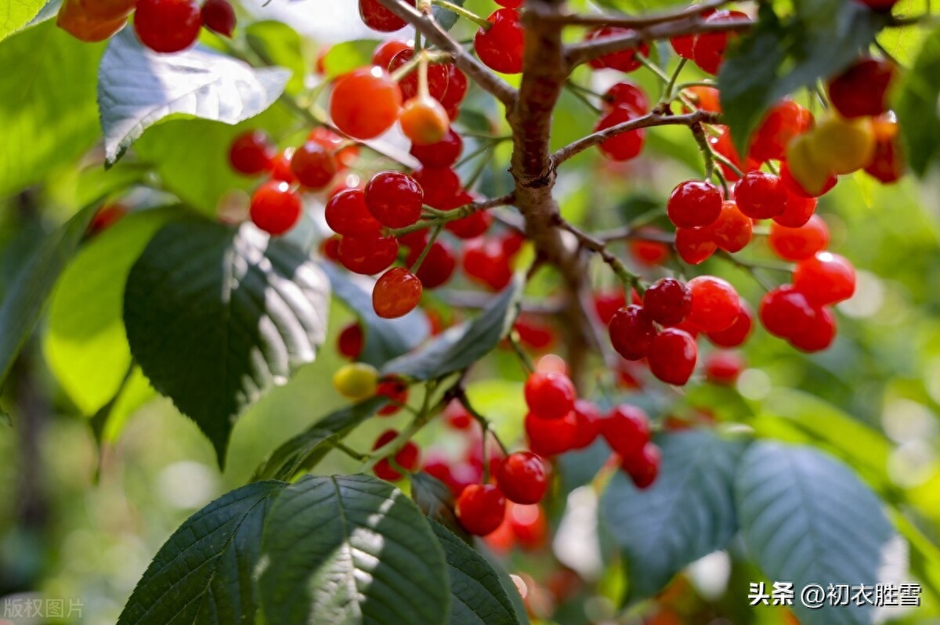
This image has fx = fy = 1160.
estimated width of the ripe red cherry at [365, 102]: 1.8 cm.
